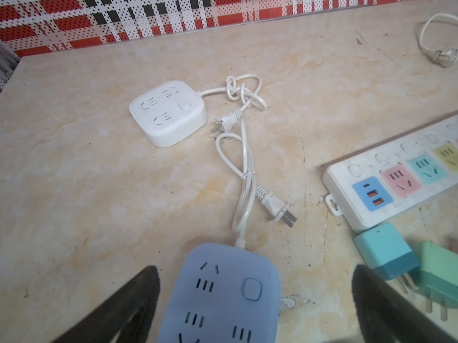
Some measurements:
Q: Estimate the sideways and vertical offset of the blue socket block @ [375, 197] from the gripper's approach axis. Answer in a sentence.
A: It's 13.9 cm to the right and 4.5 cm down in the gripper's frame.
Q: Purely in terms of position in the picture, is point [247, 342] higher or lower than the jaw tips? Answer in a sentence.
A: In the picture, point [247, 342] appears lower than the jaw tips.
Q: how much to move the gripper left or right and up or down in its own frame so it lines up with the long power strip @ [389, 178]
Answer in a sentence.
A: Move the gripper 16.2 cm to the right and 3.3 cm down.
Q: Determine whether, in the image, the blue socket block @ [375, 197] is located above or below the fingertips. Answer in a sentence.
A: The blue socket block @ [375, 197] appears above the fingertips in the image.
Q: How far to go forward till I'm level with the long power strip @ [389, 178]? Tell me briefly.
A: That'd be 14.3 cm.
